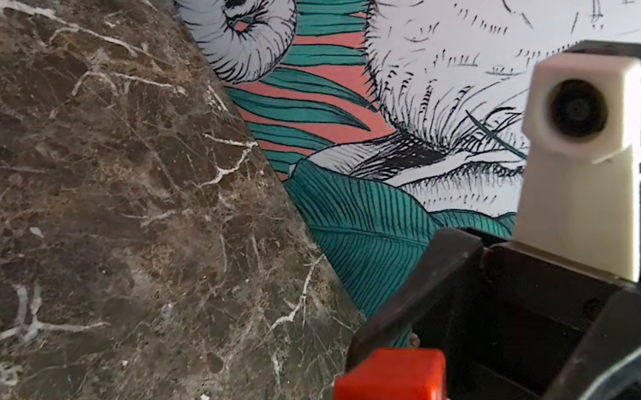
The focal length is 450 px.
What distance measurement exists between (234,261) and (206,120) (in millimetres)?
181

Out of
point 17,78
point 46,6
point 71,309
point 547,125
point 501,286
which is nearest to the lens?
point 547,125

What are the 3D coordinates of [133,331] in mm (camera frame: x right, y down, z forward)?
(-126, 84, 335)

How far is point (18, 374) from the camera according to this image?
0.267m

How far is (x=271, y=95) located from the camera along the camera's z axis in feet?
2.370

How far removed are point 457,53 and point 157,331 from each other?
0.509m

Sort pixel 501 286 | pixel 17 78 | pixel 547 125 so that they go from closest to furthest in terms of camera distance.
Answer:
1. pixel 547 125
2. pixel 501 286
3. pixel 17 78

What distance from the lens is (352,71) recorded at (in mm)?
678

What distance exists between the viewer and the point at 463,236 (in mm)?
179

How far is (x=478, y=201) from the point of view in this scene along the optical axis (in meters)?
0.656

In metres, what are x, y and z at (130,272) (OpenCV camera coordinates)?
(-0.137, 0.050, 0.361)

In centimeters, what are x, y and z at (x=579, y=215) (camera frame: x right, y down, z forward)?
(10.1, 0.5, 16.2)

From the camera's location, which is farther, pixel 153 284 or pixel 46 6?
pixel 46 6

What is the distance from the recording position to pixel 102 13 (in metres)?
0.501

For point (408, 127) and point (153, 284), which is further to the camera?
point (408, 127)

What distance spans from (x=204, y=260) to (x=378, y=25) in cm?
41.4

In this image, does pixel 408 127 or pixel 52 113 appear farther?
pixel 408 127

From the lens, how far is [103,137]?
411 mm

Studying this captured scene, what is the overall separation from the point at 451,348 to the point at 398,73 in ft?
1.776

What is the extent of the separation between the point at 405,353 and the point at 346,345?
49.4 cm

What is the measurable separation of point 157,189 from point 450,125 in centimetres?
41.3

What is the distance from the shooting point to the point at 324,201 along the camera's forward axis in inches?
28.69

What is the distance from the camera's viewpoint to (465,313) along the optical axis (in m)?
0.176
